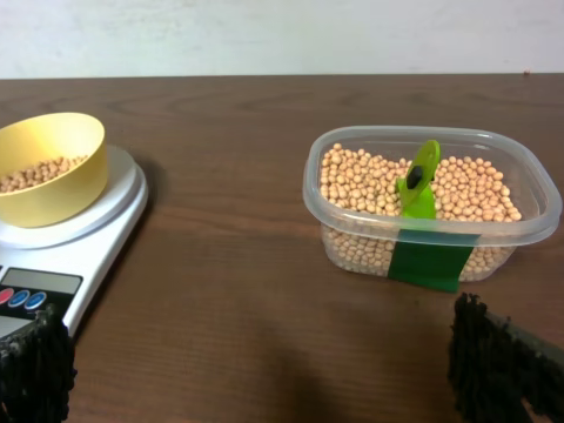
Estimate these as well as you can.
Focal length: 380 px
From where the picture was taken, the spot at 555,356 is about 0.069 metres away.
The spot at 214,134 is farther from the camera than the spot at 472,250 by 0.208 metres.
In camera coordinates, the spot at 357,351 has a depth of 0.245 metres.
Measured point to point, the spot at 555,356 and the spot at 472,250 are 0.192 metres apart.
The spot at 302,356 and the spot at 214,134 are 0.297 metres apart.
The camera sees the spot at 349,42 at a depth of 0.548 metres.
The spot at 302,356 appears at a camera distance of 0.243 metres.
